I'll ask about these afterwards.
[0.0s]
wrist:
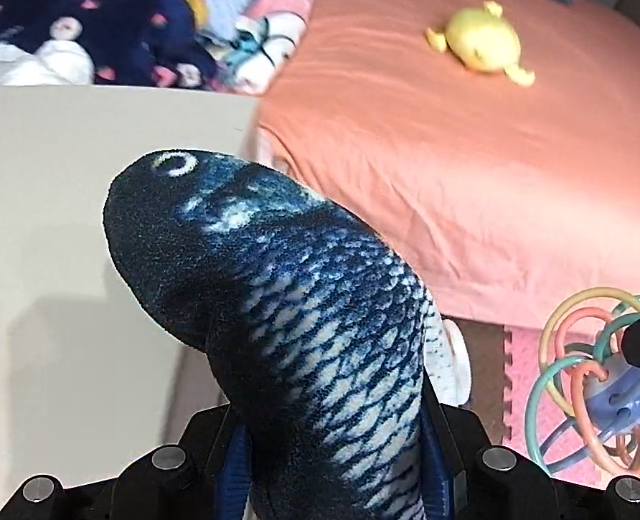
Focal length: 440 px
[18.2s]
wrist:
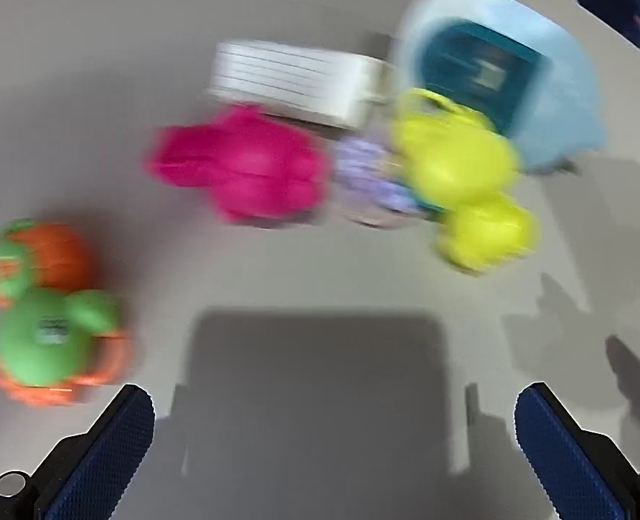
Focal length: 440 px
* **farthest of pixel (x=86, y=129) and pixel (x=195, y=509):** pixel (x=86, y=129)
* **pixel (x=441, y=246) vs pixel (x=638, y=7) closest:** pixel (x=441, y=246)
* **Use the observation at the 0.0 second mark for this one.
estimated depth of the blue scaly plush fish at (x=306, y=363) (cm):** 8.4
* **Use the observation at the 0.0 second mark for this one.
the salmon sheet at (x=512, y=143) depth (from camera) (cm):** 76.2
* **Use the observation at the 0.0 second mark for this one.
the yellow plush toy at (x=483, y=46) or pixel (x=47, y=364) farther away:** yellow plush toy at (x=483, y=46)
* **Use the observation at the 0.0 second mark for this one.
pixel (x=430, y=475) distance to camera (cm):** 7.7
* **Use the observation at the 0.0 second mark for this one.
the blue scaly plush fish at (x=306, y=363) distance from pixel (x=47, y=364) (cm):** 16.5
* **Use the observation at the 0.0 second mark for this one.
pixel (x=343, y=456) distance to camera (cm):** 8.0
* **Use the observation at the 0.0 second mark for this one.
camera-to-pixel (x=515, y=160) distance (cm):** 73.5
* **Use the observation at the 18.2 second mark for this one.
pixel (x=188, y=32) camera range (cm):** 22.8
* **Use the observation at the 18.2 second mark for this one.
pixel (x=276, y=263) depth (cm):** 16.8
